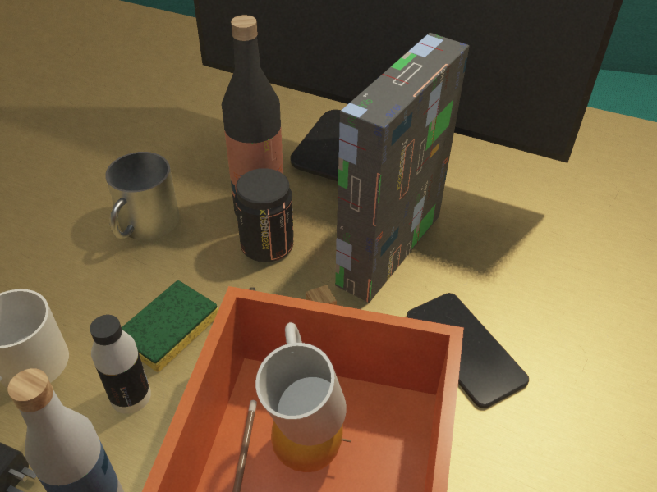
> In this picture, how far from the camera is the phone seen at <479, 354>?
About 83.0 cm from the camera.
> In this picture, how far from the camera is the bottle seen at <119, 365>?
About 71.2 cm from the camera.
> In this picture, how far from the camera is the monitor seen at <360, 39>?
About 97.0 cm from the camera.
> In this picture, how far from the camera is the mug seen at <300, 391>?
About 69.4 cm from the camera.
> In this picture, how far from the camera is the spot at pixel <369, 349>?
About 76.1 cm from the camera.
